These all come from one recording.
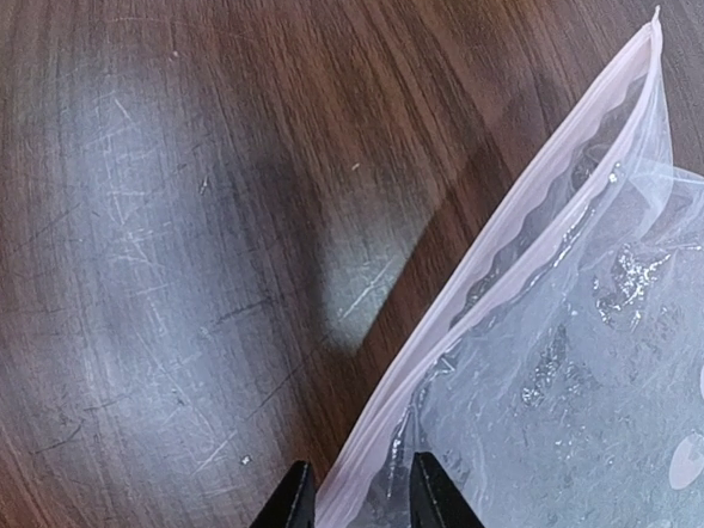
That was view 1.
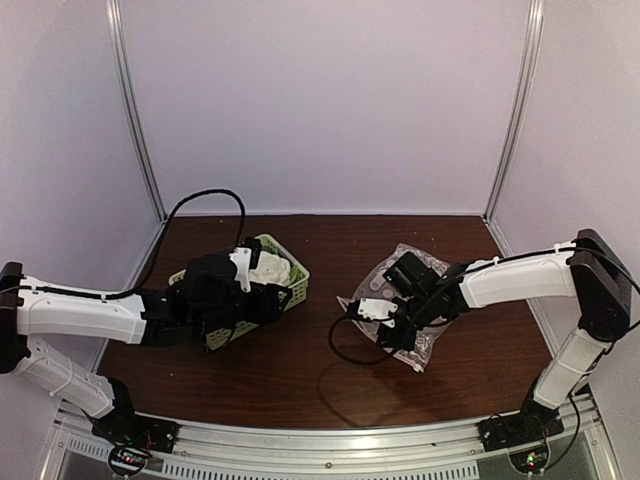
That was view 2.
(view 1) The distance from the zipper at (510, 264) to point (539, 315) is 0.7 inches.
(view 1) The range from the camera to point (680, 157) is 5.1 inches.
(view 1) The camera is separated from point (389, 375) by 4.7 inches.
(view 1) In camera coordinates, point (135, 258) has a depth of 4.5 inches.
